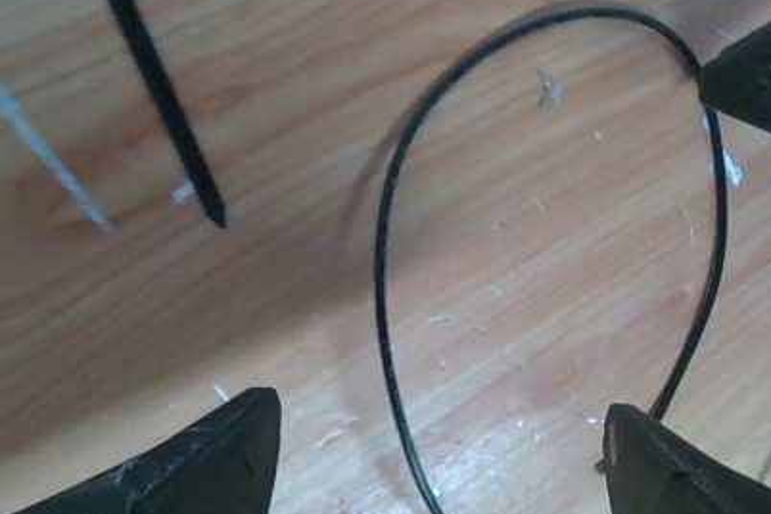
With 10 centimetres more along my pointing direction, would I still be short of the thin black strip at x=129, y=23? Reply YES or NO.
NO
Does the direction the gripper faces take it within 5 centimetres of the white scratch at x=4, y=102? Reply YES or NO.
NO
From the fingertips, how far forward (along the gripper axis) is the white scratch at x=4, y=102? Measure in centimetres.
Roughly 3.7 centimetres ahead of the tips.
Do we move right or left to line up with the thin black strip at x=129, y=23?
My answer: left.
